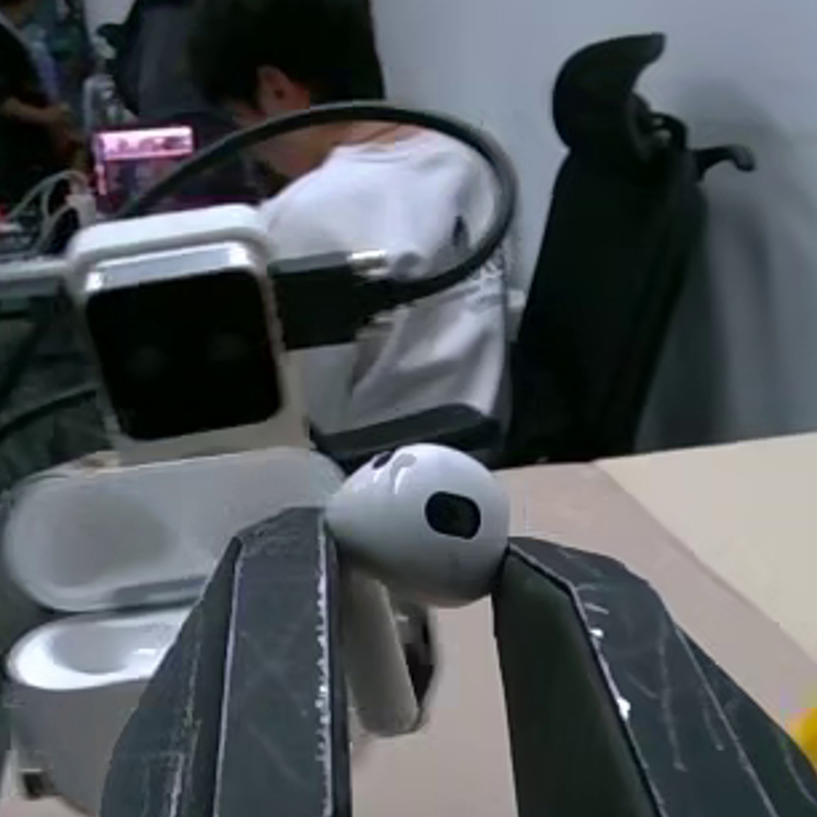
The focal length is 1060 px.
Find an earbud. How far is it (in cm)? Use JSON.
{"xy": [420, 519], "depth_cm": 9.6}
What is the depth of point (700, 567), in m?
0.61
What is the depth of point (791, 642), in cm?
52.6
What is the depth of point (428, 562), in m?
0.10
